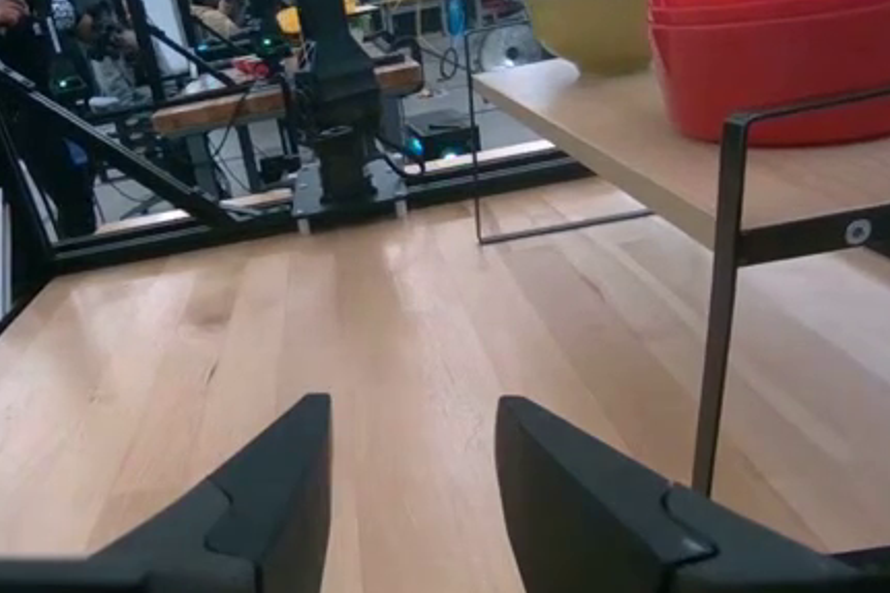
axial distance tip to the bowl seen at (x=748, y=67): 15.7 centimeters
the bowl seen at (x=748, y=67) vertical offset from gripper line, gripper frame: Up 6.1 centimeters
lateral move to align with the bowl seen at (x=748, y=67): Right 12.8 centimeters
